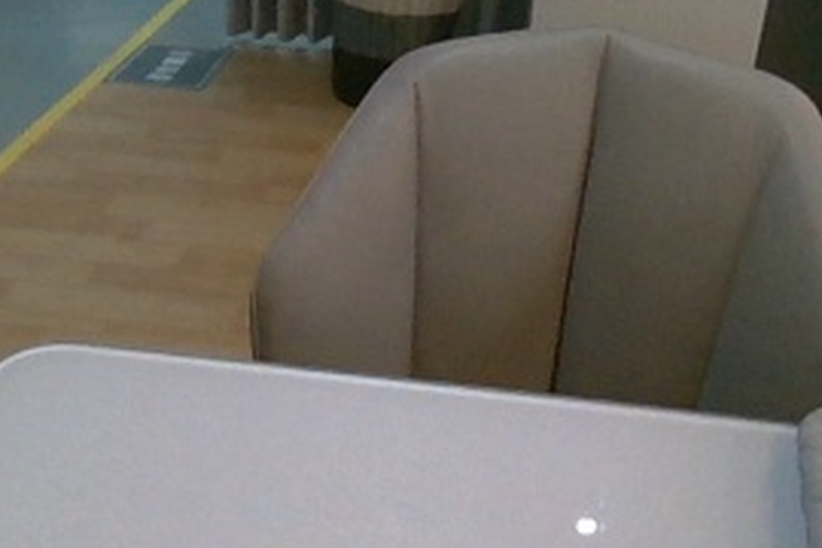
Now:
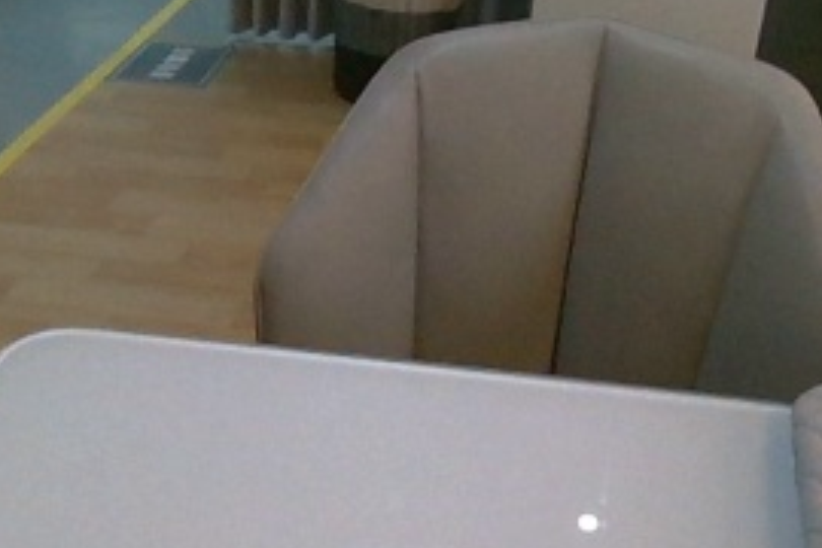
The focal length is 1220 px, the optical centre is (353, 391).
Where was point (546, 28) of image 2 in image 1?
[547, 38]
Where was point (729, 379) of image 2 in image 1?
[732, 396]
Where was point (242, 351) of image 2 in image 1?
[235, 369]
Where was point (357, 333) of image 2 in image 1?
[355, 349]
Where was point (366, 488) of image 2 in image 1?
[364, 512]
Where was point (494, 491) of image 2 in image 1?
[494, 515]
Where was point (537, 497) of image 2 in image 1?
[537, 522]
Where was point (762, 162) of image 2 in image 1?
[767, 177]
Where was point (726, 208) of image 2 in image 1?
[730, 223]
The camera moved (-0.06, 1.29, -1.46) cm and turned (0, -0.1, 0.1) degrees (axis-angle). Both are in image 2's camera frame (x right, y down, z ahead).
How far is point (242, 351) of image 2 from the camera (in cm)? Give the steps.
Match in image 1: (235, 369)
Lens distortion: small
Corrected for the turn = (235, 369) rotated by (0, 0.1, -0.1) degrees = (237, 369)
Shift in y = 369 - 351 = 18 px
Pixels from centre = 369 - 391 = -22 px
Depth = (focal length × move down - pixels from centre × move ahead) / shift = (1220 × 1.29 - (-22) × (-1.46)) / 18 = (1573.8 - 32.12) / 18 = 1541.68 / 18 = 85.6 cm
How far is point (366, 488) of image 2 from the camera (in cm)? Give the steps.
Match in image 1: (364, 512)
Lens distortion: small
Corrected for the turn = (364, 512) rotated by (0, 0.1, -0.1) degrees = (366, 512)
Shift in y = 512 - 488 = 24 px
Pixels from centre = 512 - 391 = 121 px
Depth = (focal length × move down - pixels from centre × move ahead) / shift = (1220 × 1.29 - 121 × (-1.46)) / 24 = (1573.8 - (-176.66)) / 24 = 1750.46 / 24 = 72.9 cm
